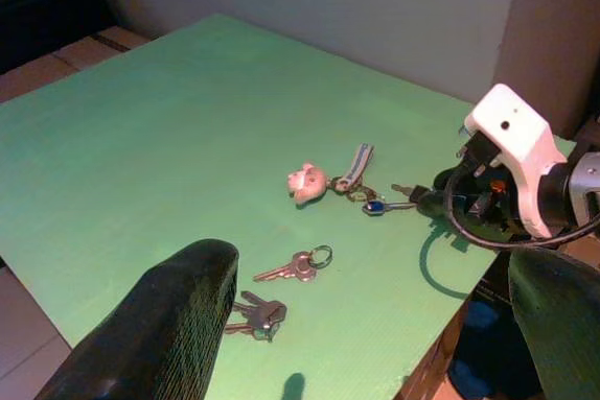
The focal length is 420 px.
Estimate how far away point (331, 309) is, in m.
0.33
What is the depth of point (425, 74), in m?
0.53
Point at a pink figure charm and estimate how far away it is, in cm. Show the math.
Location: (307, 183)
Endpoints: (290, 192), (324, 173)
Size in the image = √((324 − 290)² + (192 − 173)²) = 39 px
Physical size ≈ 3.7 cm
Depth = focal length × physical size ÷ size in the image = 420 × 3.7 ÷ 39 = 39.8 cm
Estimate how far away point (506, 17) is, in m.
0.42
